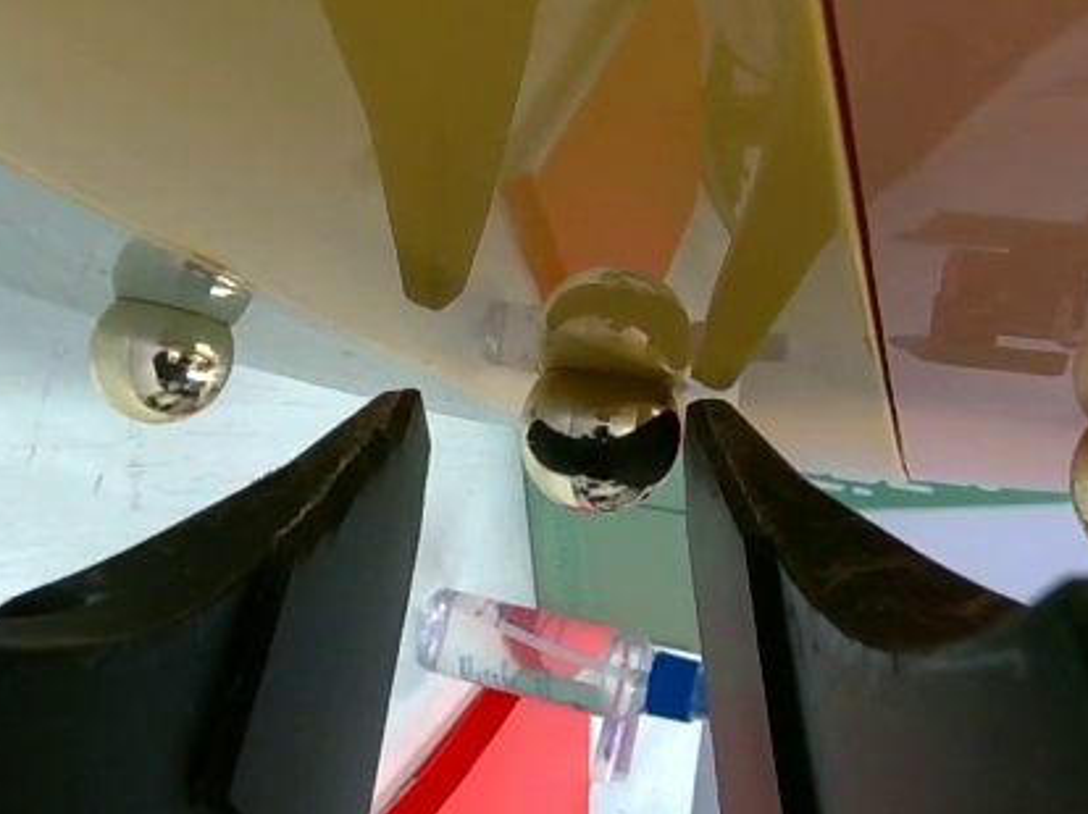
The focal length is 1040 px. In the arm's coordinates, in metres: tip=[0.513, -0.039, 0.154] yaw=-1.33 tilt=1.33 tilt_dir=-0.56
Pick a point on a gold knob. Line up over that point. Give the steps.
Gold knob: pixel (603, 437)
Where the gripper would land: (552, 417)
Error right in the picture ≈ -0.010 m (measured parallel to the ground, though from here the point appears right of the landing spot)
Error up in the picture ≈ 0.000 m
Picture right, in the arm's axes = (cos(yaw), sin(yaw)) = (cos(-1.33), sin(-1.33)) = (0.238, -0.971)
Picture up, in the arm's axes = (-sin(yaw), cos(yaw)) = (0.971, 0.238)
Move = error right · picture right + error up · picture up = -0.010 · (0.238, -0.971) + 0.000 · (0.971, 0.238) = (-0.002, 0.010) m
Target = tip + move = (0.513, -0.039) + (-0.002, 0.010) = (0.511, -0.029) m
Distance to move = √((-0.002)² + 0.010²) = 0.010 m
Lined up before the move (within 0.02 m)? 0.010 < 0.02, so yes
